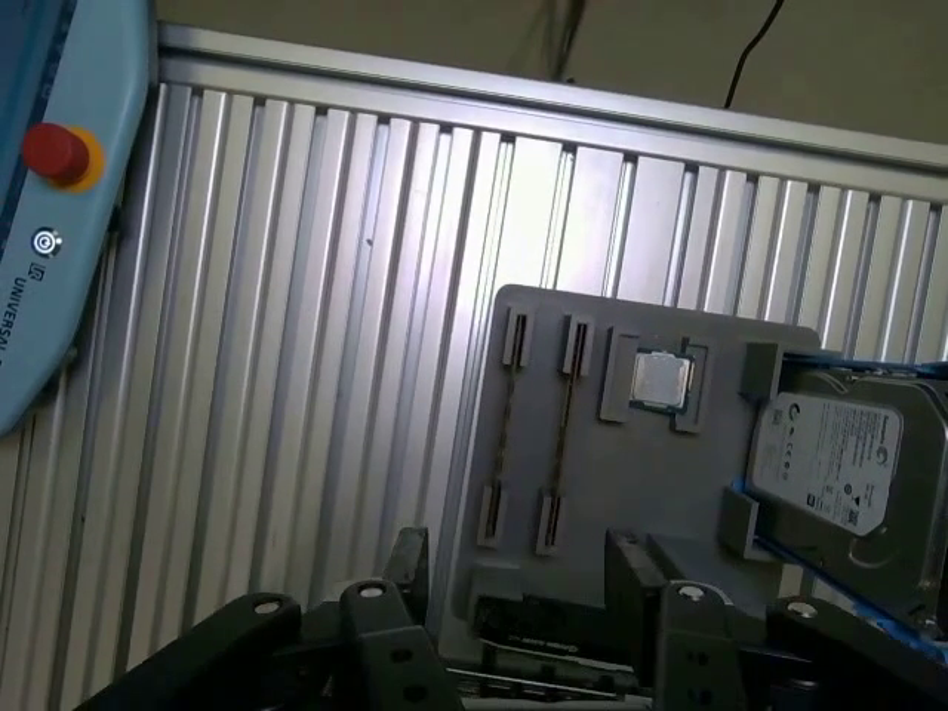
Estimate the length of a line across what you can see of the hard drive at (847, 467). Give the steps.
Real size ≈ 10.4 cm
Edges: (847, 369), (847, 591)
Size in the image = 591 − 369 = 222 px
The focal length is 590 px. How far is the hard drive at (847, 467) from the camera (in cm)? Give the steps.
Distance from the camera = focal length × real size / size in the image = 590 × 10.4 / 222 = 27.6 cm
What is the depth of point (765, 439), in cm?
34.7
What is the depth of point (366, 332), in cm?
37.1
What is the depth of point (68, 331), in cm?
33.8
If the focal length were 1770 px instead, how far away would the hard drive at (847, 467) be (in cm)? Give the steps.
Distance from the camera = focal length × real size / size in the image = 1770 × 10.4 / 222 = 82.9 cm
